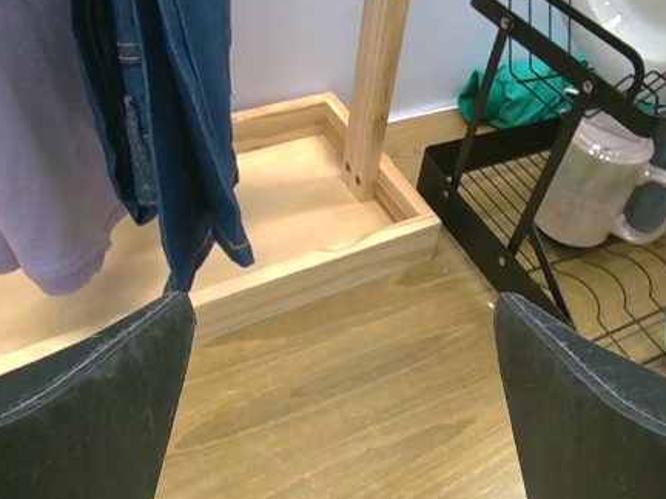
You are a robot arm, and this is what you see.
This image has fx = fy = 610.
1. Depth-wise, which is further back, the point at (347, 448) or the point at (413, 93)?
point at (413, 93)
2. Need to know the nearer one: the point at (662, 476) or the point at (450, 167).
point at (662, 476)
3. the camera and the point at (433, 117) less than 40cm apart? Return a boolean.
False
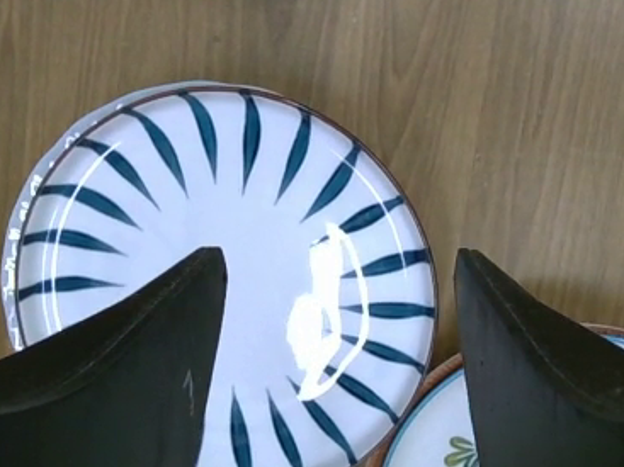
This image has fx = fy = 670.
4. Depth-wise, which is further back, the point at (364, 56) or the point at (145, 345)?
point at (364, 56)
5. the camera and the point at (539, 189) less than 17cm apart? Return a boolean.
False
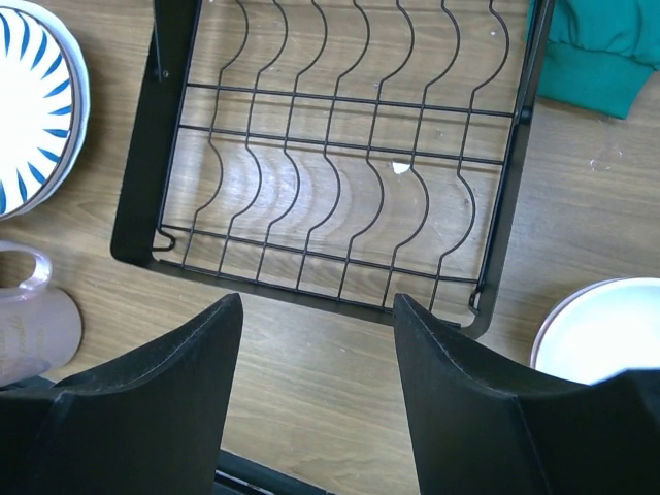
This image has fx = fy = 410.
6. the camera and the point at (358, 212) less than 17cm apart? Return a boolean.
False
